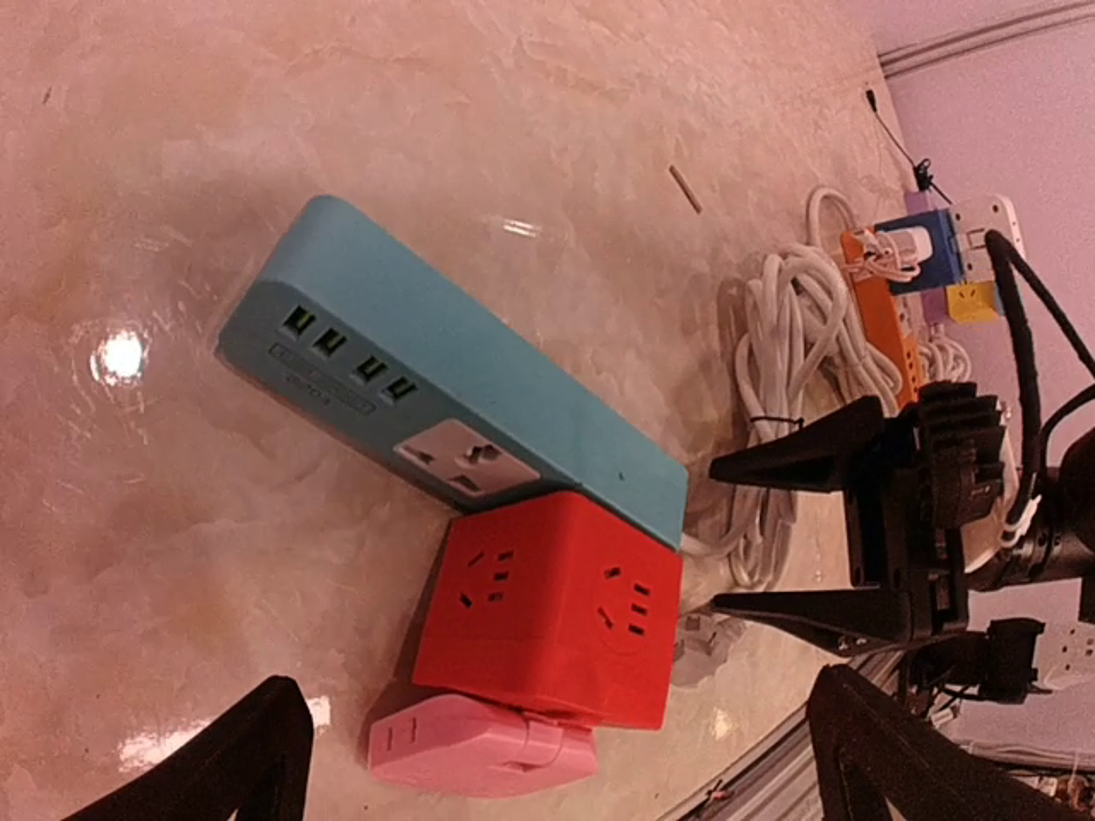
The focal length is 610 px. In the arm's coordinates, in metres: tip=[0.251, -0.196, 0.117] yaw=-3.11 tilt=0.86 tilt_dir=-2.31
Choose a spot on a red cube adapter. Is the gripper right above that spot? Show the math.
Red cube adapter: at (553, 608)
Where the gripper would land: (338, 607)
Error right in the picture ≈ 0.036 m
Error up in the picture ≈ 0.006 m
Picture right, in the arm's axes = (cos(yaw), sin(yaw)) = (cos(-3.11), sin(-3.11)) = (-1.000, -0.032)
Picture up, in the arm's axes = (-sin(yaw), cos(yaw)) = (0.032, -1.000)
Move = error right × picture right + error up × picture up = 0.036 × (-1.000, -0.032) + 0.006 × (0.032, -1.000) = (-0.036, -0.007) m
Goal = tip + move = (0.251, -0.196) + (-0.036, -0.007) = (0.215, -0.203) m
Distance to move = √((-0.036)² + (-0.007)²) = 0.037 m
Lined up (within 0.02 m)? 0.037 ≥ 0.02, so no
